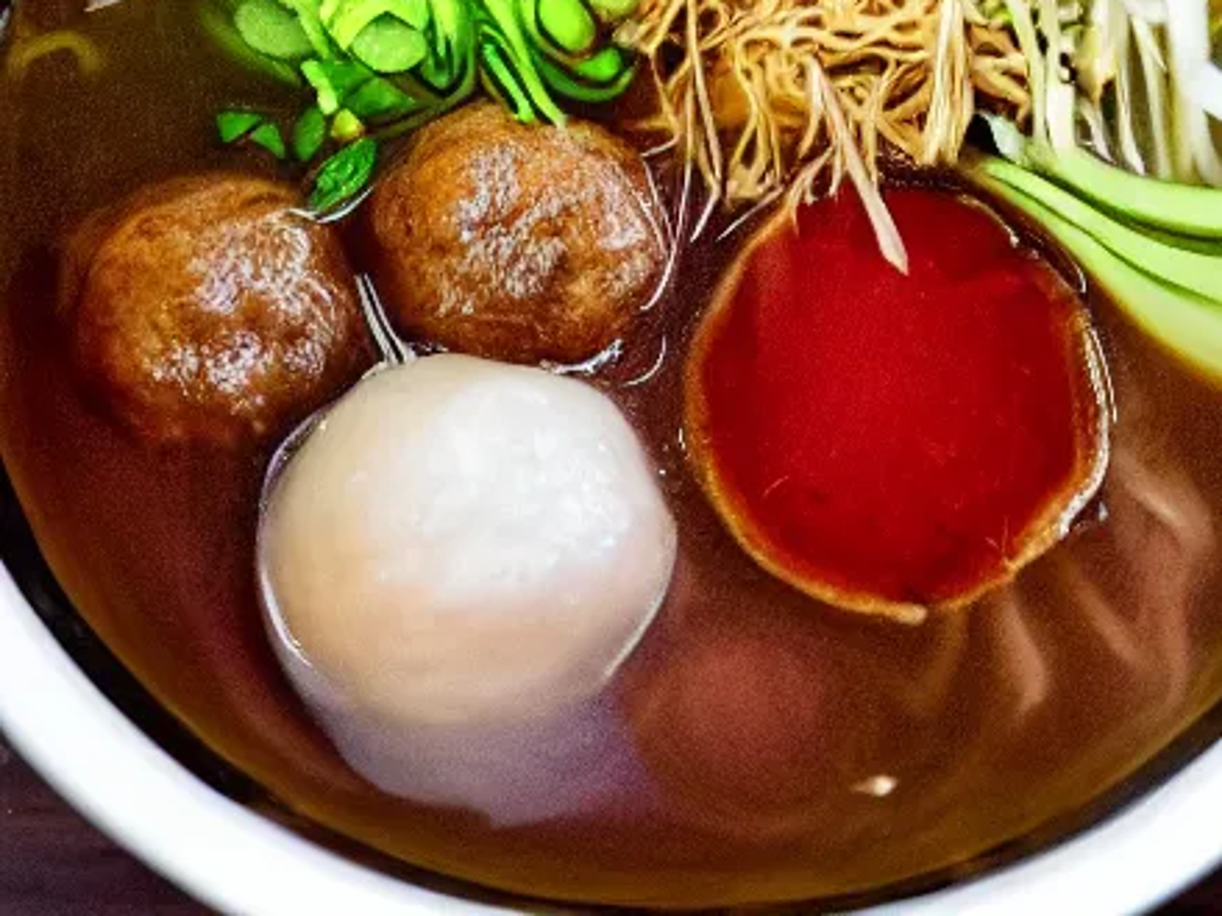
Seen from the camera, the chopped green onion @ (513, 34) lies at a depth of 32 centimetres.
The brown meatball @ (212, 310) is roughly 4 centimetres across.
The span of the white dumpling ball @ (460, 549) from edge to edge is 5 centimetres.
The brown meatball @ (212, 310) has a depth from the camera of 30 centimetres.
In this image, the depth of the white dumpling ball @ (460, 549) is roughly 30 centimetres.
